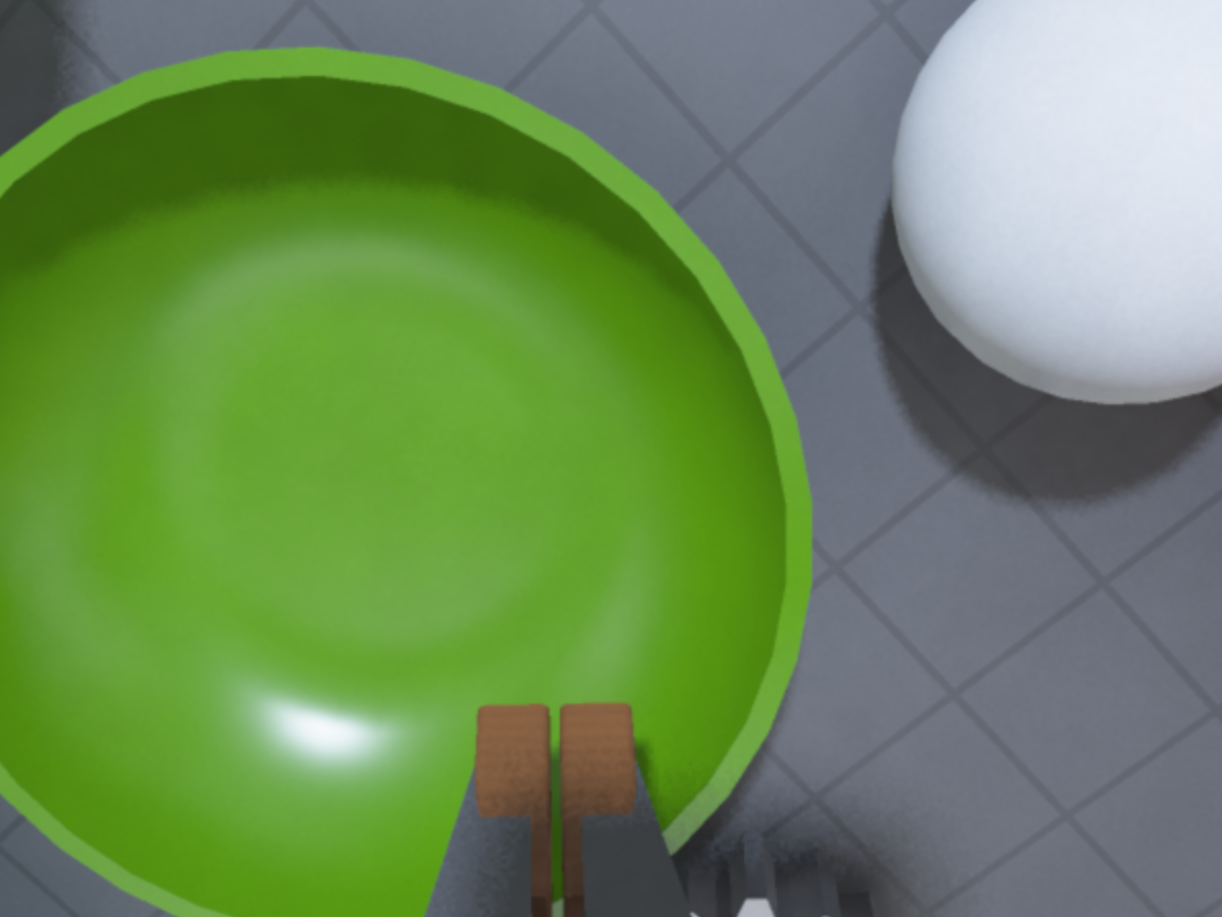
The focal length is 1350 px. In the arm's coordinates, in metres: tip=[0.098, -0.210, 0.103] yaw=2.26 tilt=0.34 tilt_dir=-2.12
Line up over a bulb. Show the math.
Bulb: at (1155, 177)
Going straight down, the gripper lands at: (586, 584)
Offset right in the picture ≈ 0.057 m
Offset up in the picture ≈ 0.060 m
Picture right, in the arm's axes = (cos(yaw), sin(yaw)) = (cos(2.26), sin(2.26)) = (-0.636, 0.772)
Picture up, in the arm's axes = (-sin(yaw), cos(yaw)) = (-0.772, -0.636)
Move = offset right × picture right + offset up × picture up = 0.057 × (-0.636, 0.772) + 0.060 × (-0.772, -0.636) = (-0.083, 0.006) m
New position = tip + move = (0.098, -0.210) + (-0.083, 0.006) = (0.015, -0.204) m
Distance to move = √((-0.083)² + 0.006²) = 0.083 m
Lined up before the move (within 0.02 m)? 0.083 ≥ 0.02, so no
